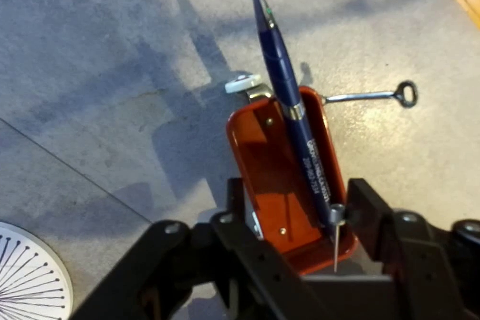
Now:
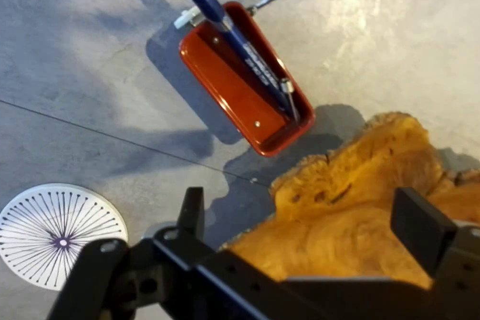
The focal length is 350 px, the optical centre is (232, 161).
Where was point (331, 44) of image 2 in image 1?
[386, 163]
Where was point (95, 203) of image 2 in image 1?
[45, 264]
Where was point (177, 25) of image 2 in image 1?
[229, 88]
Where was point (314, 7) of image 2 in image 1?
[381, 119]
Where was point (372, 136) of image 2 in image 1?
hidden
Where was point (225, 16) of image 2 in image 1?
[299, 102]
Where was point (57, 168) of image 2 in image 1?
[14, 204]
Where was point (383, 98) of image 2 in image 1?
hidden
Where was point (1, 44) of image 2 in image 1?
[5, 37]
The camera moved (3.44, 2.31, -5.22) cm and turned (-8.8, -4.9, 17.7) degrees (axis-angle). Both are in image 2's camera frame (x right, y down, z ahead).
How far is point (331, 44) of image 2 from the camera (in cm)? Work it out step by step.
Same point in image 1: (386, 163)
Lens distortion: small
Corrected for the turn = (386, 163) rotated by (8.8, 4.9, -17.7) degrees = (411, 53)
Shift in x = 411 - 331 = 80 px
Pixels from centre = 411 - 232 = 179 px
Depth = (focal length * move right - pixels from centre * move ahead) / shift = (350 * 3.44 - 179 * (-5.22)) / 80 = (1204 - (-934.38)) / 80 = 2138.38 / 80 = 26.7 cm
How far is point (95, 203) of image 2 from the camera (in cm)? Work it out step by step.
Same point in image 1: (45, 264)
Lens distortion: small
Corrected for the turn = (45, 264) rotated by (8.8, 4.9, -17.7) degrees = (117, 249)
Shift in y = 249 - 203 = 46 px
Pixels from centre = 249 - 161 = 88 px
Depth = (focal length * move down - pixels from centre * move ahead) / shift = (350 * 2.31 - 88 * (-5.22)) / 46 = (808.5 - (-459.36)) / 46 = 1267.86 / 46 = 27.6 cm
